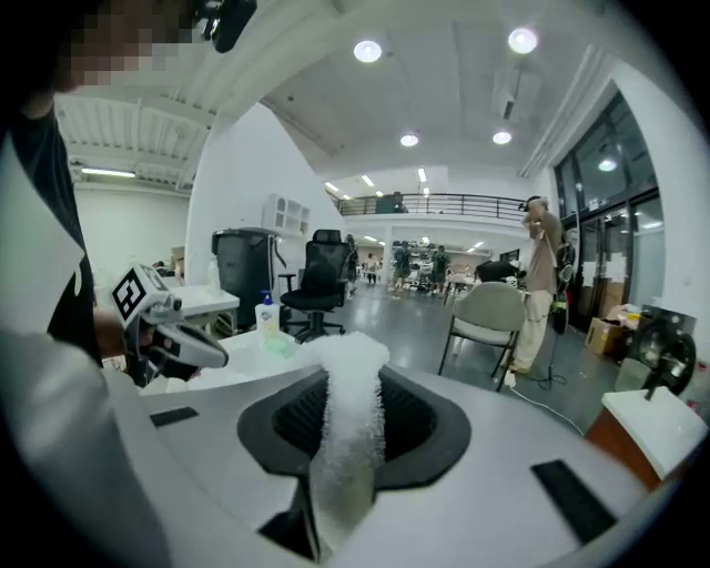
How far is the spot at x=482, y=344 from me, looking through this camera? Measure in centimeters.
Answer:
approximately 172.4 cm
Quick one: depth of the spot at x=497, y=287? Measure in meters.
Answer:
approximately 0.773 m
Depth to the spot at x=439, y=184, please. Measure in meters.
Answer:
approximately 5.909 m
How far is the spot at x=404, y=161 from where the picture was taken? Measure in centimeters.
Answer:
approximately 558.9 cm
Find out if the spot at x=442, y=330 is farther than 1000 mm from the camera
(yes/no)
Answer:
yes
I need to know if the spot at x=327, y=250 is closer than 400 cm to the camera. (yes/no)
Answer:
yes
